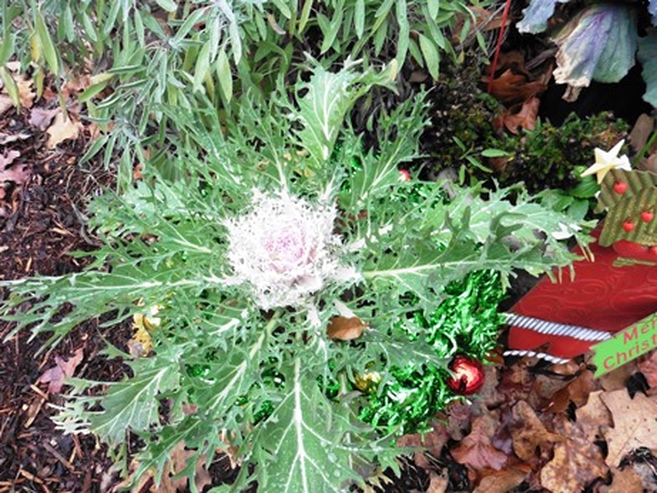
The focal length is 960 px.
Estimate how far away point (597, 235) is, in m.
0.988
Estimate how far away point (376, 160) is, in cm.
97.6
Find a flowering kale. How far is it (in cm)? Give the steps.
Location: (285, 250)
Opposite edges: (224, 224), (357, 275)
Span in pixels = sqrt((357 - 224)^2 + (275 - 224)^2) = 142 px
Real span ≈ 13.7 cm
Distance from the camera = focal length * real span / span in pixels = 960 * 13.7 / 142 = 92.6 cm
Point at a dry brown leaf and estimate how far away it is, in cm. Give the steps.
Location: (529, 432)
Opposite edges: (520, 401), (535, 458)
Span in pixels = sqrt((535 - 520)^2 + (458 - 401)^2) = 59 px
Real span ≈ 7.2 cm
Distance from the camera = focal length * real span / span in pixels = 960 * 7.2 / 59 = 117.2 cm
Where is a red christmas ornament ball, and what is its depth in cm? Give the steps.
Location: (465, 375)
Opposite edges: (465, 355), (466, 395)
Span in pixels = sqrt((466 - 465)^2 + (395 - 355)^2) = 40 px
Real span ≈ 4.1 cm
Distance from the camera = focal length * real span / span in pixels = 960 * 4.1 / 40 = 98.4 cm
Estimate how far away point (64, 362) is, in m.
1.312
